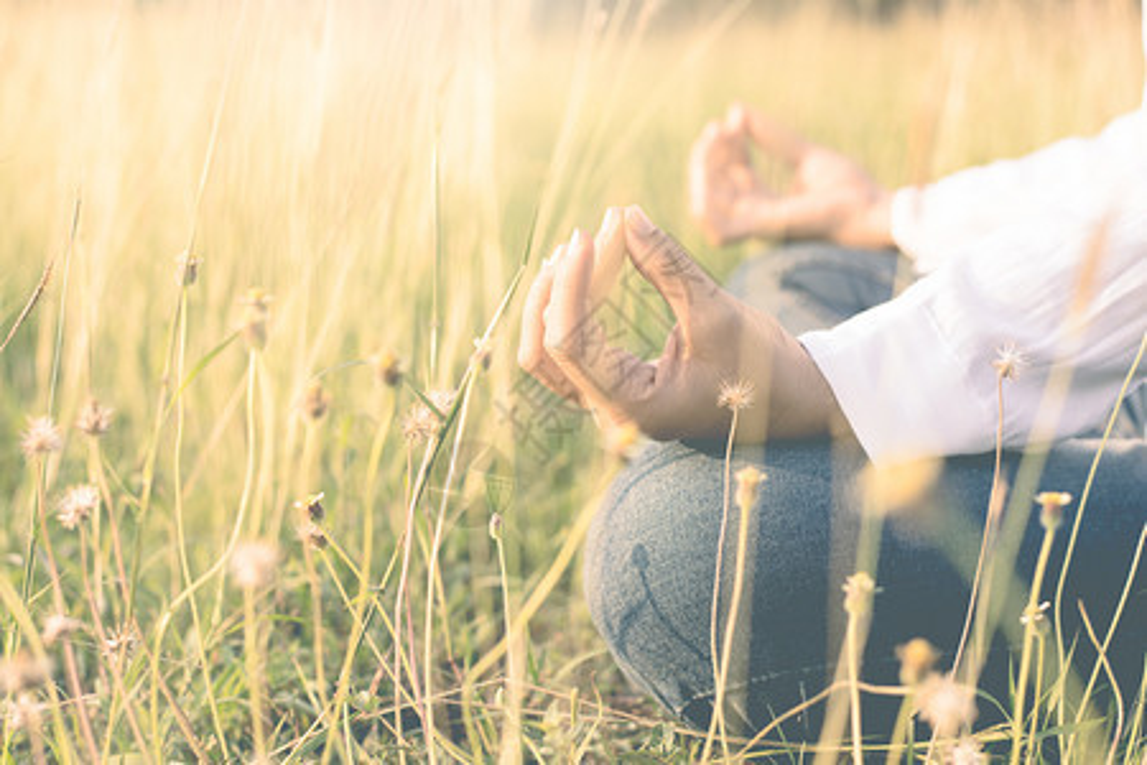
* **the white sleeve cuff located at 903,383 / pixel 768,350 distance:** 72 millimeters.
* **pixel 816,516 / pixel 875,406 distance:** 65 millimeters.
* **depth to the white sleeve cuff located at 903,383:** 795 millimeters.
* **pixel 768,350 z-depth:** 774 millimeters.
* **depth reading for pixel 816,516:** 824 millimeters.
